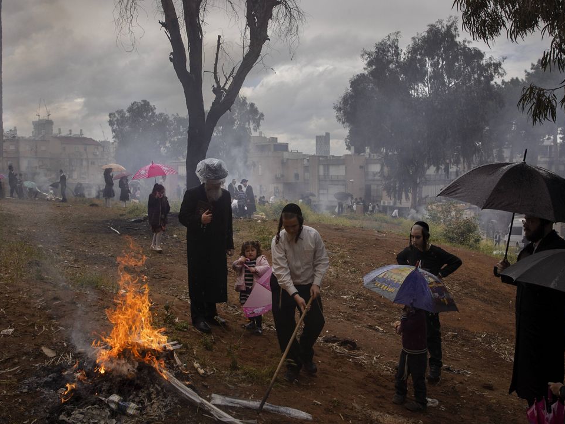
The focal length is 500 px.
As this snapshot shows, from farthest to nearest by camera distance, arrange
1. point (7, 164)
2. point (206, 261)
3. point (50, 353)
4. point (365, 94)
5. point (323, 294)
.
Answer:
point (7, 164) > point (365, 94) > point (323, 294) > point (206, 261) > point (50, 353)

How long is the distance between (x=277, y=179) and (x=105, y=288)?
55.8 meters

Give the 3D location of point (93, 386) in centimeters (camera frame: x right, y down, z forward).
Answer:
(-151, 139, 416)

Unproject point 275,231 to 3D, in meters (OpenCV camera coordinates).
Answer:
(-0.17, 0.53, 13.63)

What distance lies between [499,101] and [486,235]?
30.8 feet

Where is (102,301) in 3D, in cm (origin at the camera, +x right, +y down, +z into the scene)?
(-214, 106, 619)

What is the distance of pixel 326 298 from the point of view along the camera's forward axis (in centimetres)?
927

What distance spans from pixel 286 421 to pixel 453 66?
112ft

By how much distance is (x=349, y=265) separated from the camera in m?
11.6

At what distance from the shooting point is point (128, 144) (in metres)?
55.3

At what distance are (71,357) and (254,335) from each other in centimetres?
231

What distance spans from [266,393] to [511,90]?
4680 cm

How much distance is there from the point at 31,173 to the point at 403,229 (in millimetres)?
44896

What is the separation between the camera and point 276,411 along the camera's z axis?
14.0 ft

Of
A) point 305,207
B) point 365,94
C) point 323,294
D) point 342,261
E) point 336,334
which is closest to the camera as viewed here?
point 336,334

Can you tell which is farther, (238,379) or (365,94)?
(365,94)

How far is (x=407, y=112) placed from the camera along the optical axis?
3477 cm

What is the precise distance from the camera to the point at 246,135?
5436 cm

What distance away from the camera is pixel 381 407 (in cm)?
475

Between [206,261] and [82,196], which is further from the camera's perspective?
[82,196]

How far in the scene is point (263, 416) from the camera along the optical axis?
421 cm

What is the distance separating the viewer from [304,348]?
515 cm

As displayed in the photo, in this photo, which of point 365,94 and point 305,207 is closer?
point 305,207
